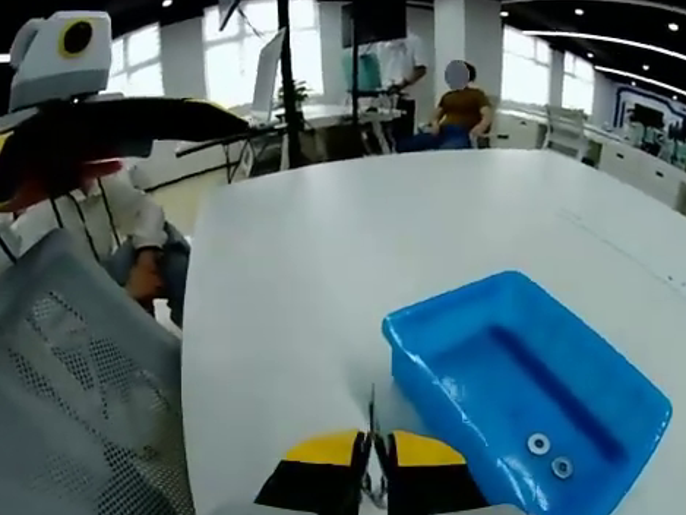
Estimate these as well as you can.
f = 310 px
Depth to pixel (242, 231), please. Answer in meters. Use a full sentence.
The range from the camera to pixel (242, 231) is 0.435 meters.
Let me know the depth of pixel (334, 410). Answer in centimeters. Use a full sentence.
Pixel (334, 410) lies at roughly 18.8 centimeters from the camera.
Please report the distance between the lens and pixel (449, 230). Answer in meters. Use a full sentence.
The camera sees pixel (449, 230) at a depth of 0.393 meters.
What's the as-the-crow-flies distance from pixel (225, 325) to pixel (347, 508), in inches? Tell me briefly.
Straight-line distance, pixel (225, 325) to pixel (347, 508): 9.4 inches.
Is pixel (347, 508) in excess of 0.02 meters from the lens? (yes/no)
yes
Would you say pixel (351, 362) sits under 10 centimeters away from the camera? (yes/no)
no
